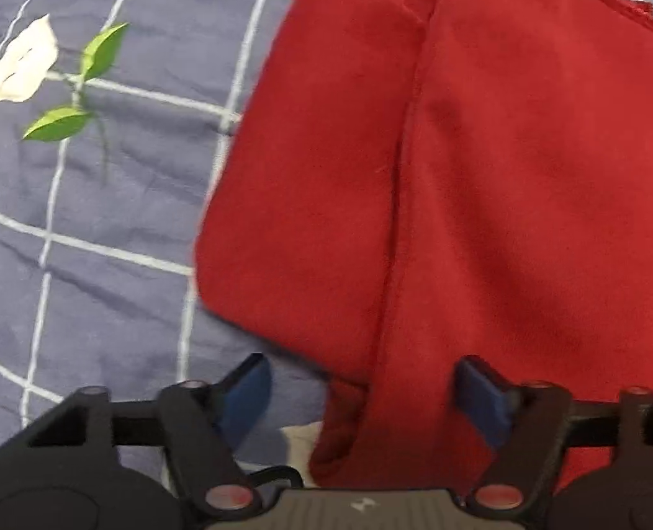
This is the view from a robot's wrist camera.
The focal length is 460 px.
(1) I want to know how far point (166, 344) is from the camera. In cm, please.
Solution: About 16.6 centimetres.
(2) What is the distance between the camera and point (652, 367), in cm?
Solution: Estimated at 15.6 centimetres.
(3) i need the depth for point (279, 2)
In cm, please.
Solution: Close to 18.0 centimetres.
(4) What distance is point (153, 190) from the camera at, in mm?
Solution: Close to 171 millimetres.
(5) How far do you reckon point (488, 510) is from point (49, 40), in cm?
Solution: approx 24.3 centimetres
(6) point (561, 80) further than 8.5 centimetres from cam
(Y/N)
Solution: Y.
